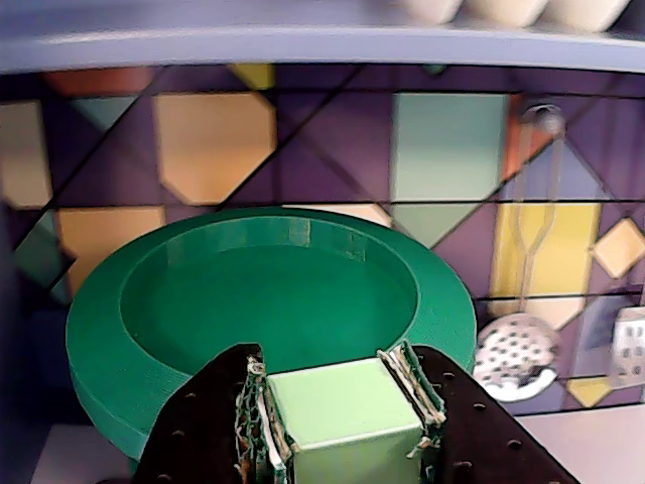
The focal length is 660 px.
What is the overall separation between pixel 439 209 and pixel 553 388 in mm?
143

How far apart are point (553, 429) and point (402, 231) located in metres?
0.160

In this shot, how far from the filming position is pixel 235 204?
328mm

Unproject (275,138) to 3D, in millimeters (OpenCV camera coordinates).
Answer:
(-34, -48, 319)

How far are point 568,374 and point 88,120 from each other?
30.4 centimetres

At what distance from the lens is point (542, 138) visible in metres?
0.335

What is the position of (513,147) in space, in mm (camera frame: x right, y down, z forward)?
(86, -46, 335)

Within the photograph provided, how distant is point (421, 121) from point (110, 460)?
245 mm

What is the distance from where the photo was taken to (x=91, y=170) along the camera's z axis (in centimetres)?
31.5

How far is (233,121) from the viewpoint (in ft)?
1.028

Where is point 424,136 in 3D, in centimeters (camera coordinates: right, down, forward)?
(3.9, -5.0, 32.7)

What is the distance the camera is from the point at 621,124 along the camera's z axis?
13.35 inches

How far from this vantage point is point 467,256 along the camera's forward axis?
0.353 meters

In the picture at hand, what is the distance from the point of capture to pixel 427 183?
33.6 cm

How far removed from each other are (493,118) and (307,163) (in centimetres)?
9.5

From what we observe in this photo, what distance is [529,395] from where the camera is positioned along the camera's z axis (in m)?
0.358

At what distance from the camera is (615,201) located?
0.353 meters
